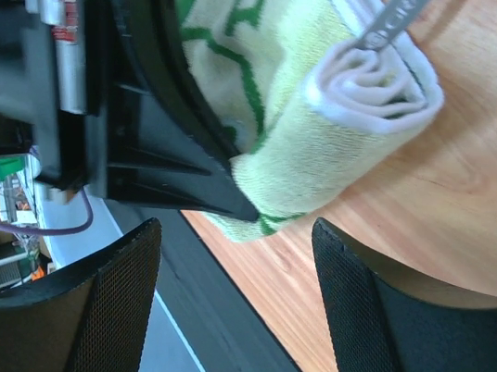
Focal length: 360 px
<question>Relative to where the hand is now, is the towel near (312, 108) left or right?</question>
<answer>right</answer>
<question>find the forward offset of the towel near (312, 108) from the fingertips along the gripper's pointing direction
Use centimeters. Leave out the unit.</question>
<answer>1.0</answer>
